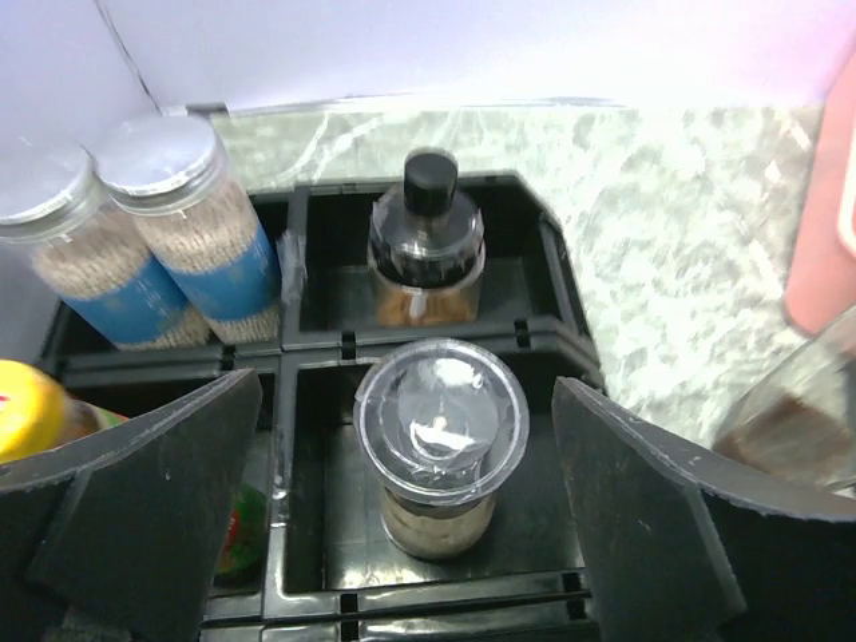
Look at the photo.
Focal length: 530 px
### What's the distance to the black divided tray at pixel <335, 565> from the camera position, in m? Roughly is fine. Number only.
0.28

### Tell me if the black cap at pixel <430, 170> would slide into a 0.045 m opening without touching the sides. True or false?
True.

### Quick one: depth of the black cap at pixel <430, 170>, in m? Roughly is fine. Number only.
0.24

### What's the 3D distance the black divided tray at pixel <335, 565> to the black cap at pixel <430, 170>, in m? Roughly is fine. Number only.
0.21

